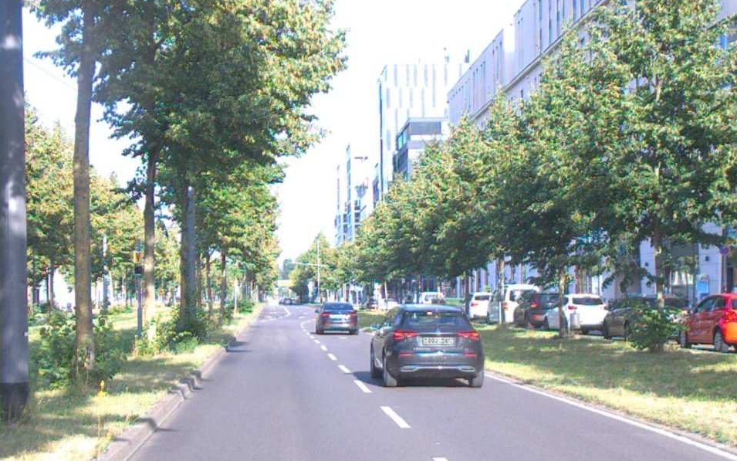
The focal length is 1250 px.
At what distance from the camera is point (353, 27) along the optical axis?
28640 mm

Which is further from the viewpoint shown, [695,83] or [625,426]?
[695,83]

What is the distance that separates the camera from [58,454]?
35.0 ft

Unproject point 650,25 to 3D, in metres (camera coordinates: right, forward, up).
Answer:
(6.51, 29.61, 4.51)

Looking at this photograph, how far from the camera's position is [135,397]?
16644 mm

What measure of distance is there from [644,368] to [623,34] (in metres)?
8.46

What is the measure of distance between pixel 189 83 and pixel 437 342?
31.9 feet

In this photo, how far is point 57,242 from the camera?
75978 millimetres

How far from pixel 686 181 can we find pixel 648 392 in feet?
35.2

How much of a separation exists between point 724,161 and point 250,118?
10.1m

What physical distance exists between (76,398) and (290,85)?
11.3 metres

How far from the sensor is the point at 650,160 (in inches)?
1194

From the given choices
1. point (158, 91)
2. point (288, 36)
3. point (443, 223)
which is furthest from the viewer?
point (443, 223)

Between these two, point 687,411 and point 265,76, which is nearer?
point 687,411

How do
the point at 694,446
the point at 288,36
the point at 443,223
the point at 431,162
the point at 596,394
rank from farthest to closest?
the point at 431,162 → the point at 443,223 → the point at 288,36 → the point at 596,394 → the point at 694,446

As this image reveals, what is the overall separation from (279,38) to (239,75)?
2271mm

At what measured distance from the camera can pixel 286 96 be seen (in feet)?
88.3

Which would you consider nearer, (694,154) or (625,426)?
(625,426)

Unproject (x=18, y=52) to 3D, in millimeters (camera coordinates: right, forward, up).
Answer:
(-3812, 13488, 1845)

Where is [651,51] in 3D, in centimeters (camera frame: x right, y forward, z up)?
(639, 2889, 385)

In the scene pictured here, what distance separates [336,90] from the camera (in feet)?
94.0

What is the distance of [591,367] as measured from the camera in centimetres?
2562

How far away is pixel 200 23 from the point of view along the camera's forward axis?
86.4 feet
